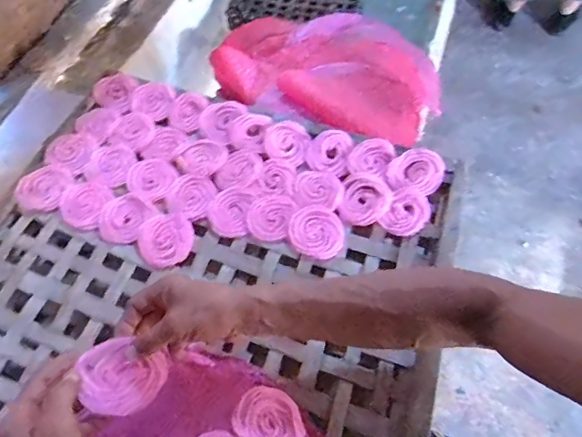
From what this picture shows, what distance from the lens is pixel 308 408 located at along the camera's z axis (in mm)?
482

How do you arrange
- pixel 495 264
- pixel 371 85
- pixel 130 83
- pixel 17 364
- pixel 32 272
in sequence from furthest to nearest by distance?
pixel 495 264, pixel 371 85, pixel 130 83, pixel 32 272, pixel 17 364

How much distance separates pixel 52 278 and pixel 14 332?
7.5cm

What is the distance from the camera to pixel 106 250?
584 millimetres

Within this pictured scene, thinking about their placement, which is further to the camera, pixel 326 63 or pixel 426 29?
pixel 426 29

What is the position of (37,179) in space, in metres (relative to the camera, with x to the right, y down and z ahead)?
(-0.359, -0.056, 0.622)

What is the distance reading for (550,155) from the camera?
5.610ft

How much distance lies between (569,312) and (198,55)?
4.020ft

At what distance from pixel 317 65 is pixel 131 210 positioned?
681 mm

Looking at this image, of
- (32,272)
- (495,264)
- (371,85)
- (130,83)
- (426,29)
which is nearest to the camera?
(32,272)

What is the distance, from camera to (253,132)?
666 millimetres

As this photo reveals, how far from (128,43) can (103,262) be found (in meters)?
0.773

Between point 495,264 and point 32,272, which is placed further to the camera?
point 495,264

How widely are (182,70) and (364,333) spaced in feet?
3.488

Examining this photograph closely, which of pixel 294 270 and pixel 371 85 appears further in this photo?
pixel 371 85

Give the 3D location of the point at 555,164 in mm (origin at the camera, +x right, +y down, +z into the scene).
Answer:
(999, -203, 1683)

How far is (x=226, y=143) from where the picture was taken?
662 millimetres

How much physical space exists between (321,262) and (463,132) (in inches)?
59.42

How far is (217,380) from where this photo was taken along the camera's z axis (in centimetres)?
48.7

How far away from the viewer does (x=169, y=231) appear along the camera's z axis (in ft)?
1.947

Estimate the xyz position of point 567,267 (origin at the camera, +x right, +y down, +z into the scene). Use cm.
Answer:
(96.2, 16.9, 155.2)

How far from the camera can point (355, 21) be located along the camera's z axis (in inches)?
46.59

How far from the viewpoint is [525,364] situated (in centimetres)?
35.0
